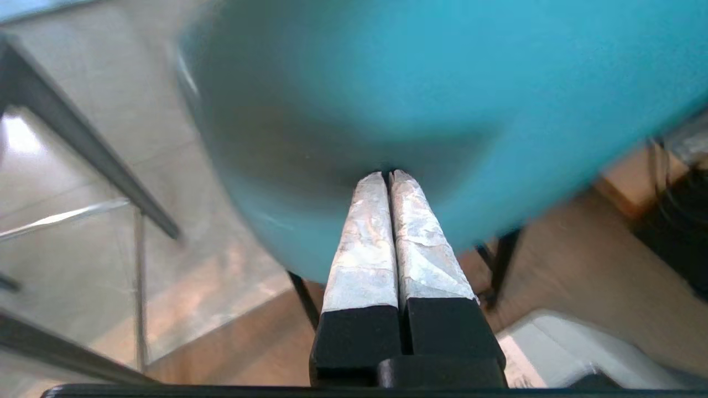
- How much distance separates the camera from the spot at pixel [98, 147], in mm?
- 655 mm
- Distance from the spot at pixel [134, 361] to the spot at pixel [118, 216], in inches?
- 16.7 in
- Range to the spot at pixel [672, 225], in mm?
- 807 mm
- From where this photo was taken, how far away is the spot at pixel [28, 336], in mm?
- 381 mm
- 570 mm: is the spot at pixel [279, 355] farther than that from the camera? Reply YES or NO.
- YES
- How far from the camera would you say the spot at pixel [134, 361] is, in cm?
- 78.1 cm
